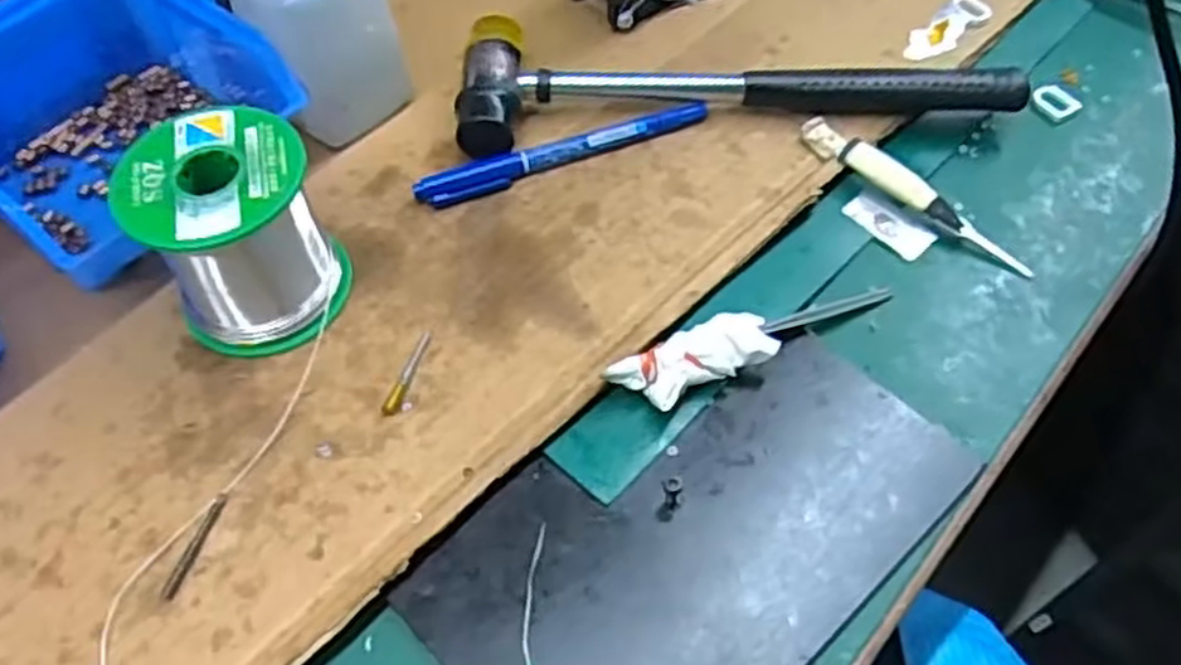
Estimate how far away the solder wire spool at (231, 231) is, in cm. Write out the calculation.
Edges: (183, 114), (279, 354)
True size parallel to the image plane ~ 10.1 cm
Size in the image = sqrt((279 - 183)**2 + (354 - 114)**2) = 258 px
Focal length ~ 930 px
Distance from the camera = focal length * true size / size in the image = 930 * 10.1 / 258 = 36.4 cm
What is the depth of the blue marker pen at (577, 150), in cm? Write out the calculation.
Edges: (414, 197), (708, 110)
True size parallel to the image plane ~ 14.1 cm
Size in the image = sqrt((708 - 414)**2 + (197 - 110)**2) = 307 px
Distance from the camera = focal length * true size / size in the image = 930 * 14.1 / 307 = 42.7 cm
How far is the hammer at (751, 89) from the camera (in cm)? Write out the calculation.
Edges: (458, 126), (1027, 74)
True size parallel to the image plane ~ 27.1 cm
Size in the image = sqrt((1027 - 458)**2 + (126 - 74)**2) = 571 px
Distance from the camera = focal length * true size / size in the image = 930 * 27.1 / 571 = 44.1 cm
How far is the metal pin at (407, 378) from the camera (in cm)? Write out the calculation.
Edges: (431, 334), (384, 416)
True size parallel to the image plane ~ 3.7 cm
Size in the image = sqrt((431 - 384)**2 + (416 - 334)**2) = 95 px
Distance from the camera = focal length * true size / size in the image = 930 * 3.7 / 95 = 36.2 cm
